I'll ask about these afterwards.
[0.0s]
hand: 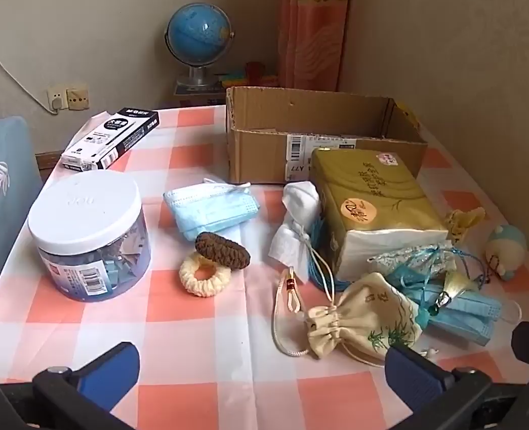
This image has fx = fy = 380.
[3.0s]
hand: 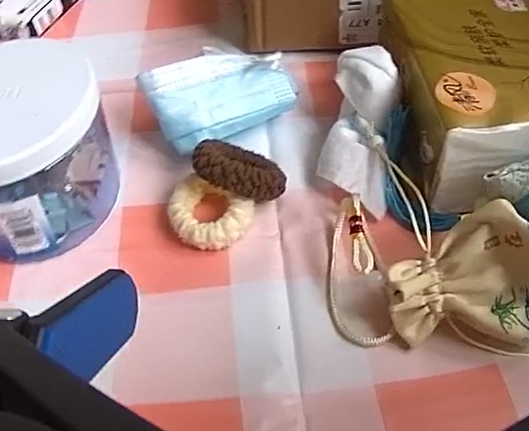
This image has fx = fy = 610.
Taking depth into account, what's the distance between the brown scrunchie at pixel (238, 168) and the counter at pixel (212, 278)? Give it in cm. 5.3 cm
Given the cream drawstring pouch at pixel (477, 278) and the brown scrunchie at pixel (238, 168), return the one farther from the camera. The brown scrunchie
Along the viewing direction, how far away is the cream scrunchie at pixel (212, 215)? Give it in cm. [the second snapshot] 30.8 cm
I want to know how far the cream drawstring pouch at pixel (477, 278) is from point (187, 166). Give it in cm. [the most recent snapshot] 16.7 cm
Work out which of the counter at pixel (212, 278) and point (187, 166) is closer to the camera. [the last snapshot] The counter at pixel (212, 278)
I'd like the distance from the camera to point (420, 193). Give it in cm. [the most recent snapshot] 30.8 cm
